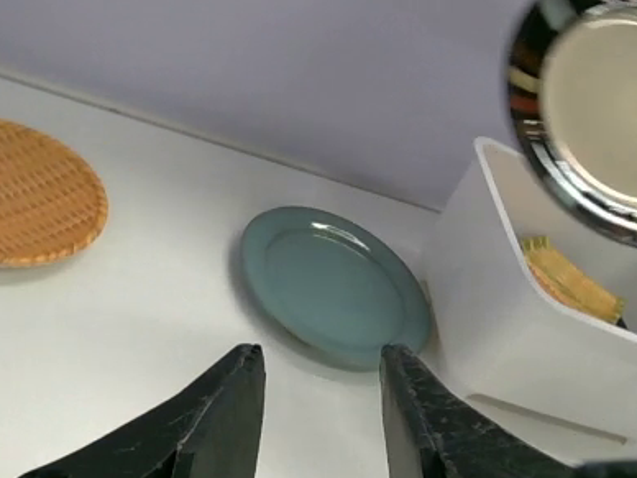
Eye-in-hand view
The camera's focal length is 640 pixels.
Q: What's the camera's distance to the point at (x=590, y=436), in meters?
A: 0.695 meters.
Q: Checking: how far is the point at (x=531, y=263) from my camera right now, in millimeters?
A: 756 millimeters.
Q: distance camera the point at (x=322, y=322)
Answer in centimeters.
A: 62.3 centimeters.
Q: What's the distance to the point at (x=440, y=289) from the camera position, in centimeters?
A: 69.4 centimeters.
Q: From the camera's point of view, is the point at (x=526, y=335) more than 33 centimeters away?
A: Yes.
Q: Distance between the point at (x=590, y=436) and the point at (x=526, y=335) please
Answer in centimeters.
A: 22.8 centimeters.
